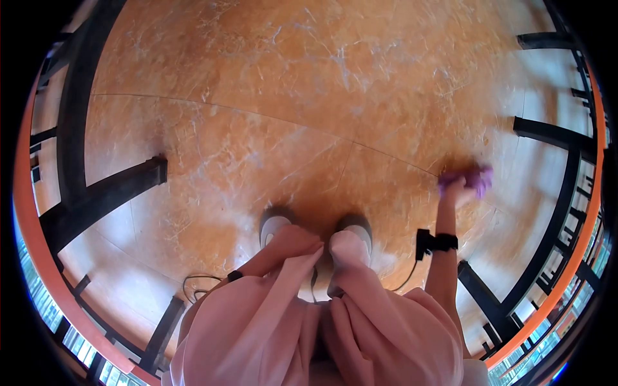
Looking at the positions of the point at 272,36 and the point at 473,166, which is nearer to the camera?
the point at 272,36

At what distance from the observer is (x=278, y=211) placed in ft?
1.476

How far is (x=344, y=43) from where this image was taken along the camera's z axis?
330mm

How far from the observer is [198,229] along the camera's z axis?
465 millimetres

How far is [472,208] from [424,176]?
0.845 feet

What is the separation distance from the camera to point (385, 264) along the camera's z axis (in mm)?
529

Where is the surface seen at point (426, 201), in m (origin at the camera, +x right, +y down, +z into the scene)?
(0.293, 0.020, 0.465)

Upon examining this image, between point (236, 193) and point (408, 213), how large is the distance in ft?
1.412

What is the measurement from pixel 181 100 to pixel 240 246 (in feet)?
1.326

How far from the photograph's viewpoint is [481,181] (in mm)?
384

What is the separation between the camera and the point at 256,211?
17.78 inches

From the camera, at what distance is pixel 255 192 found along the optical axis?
435 millimetres

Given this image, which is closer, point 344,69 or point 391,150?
point 344,69

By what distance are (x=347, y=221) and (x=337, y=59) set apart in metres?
0.368

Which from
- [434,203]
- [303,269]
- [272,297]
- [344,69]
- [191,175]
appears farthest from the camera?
[434,203]

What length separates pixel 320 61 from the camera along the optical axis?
13.44 inches

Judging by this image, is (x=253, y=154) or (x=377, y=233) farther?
(x=377, y=233)

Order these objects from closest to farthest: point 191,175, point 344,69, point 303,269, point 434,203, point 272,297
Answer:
point 272,297, point 303,269, point 344,69, point 191,175, point 434,203

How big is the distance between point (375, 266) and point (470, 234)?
0.376 m

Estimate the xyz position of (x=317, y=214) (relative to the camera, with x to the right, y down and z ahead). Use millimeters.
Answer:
(3, 46, 454)

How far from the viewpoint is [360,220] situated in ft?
1.536

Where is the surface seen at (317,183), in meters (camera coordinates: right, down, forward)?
(0.004, -0.023, 0.428)

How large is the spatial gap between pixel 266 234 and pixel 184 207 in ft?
0.818
